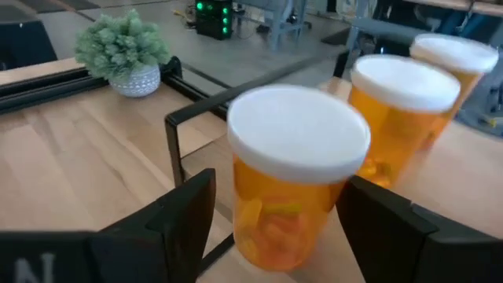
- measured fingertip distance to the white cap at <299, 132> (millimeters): 35
